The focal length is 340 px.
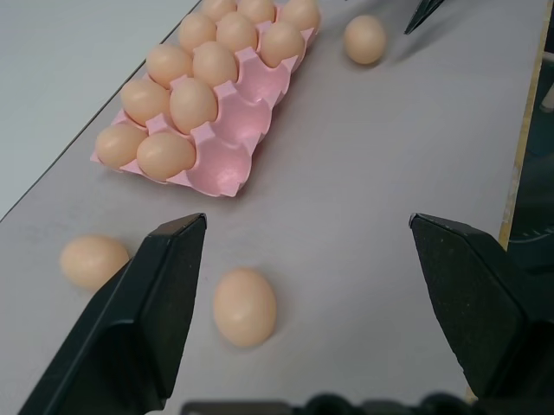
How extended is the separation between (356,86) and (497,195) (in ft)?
0.488

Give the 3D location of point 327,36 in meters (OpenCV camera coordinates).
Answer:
(0.052, -0.177, 0.348)

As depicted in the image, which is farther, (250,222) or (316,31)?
(316,31)

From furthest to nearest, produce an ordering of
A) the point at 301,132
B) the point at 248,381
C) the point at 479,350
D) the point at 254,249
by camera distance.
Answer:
1. the point at 301,132
2. the point at 254,249
3. the point at 248,381
4. the point at 479,350

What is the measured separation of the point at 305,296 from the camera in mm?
218

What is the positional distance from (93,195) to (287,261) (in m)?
0.182

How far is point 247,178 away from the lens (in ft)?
0.835

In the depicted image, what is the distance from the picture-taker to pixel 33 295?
0.831ft

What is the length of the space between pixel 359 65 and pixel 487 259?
0.952ft

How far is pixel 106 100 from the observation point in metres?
0.349

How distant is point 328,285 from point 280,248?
0.138 ft

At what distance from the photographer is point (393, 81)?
0.301 m

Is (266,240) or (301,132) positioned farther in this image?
(301,132)

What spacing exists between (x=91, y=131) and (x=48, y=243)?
11.8cm

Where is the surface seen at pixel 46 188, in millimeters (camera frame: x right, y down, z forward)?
(-208, -19, 305)

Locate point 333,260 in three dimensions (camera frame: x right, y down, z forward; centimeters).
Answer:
(3.8, 3.4, 22.7)

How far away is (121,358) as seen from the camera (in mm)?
61

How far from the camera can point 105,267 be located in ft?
0.750

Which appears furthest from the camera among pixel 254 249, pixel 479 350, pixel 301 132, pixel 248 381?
pixel 301 132

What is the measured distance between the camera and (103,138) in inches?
10.51

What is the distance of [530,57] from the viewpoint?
29.3cm

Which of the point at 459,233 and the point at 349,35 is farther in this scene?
the point at 349,35

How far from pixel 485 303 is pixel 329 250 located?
16.3cm
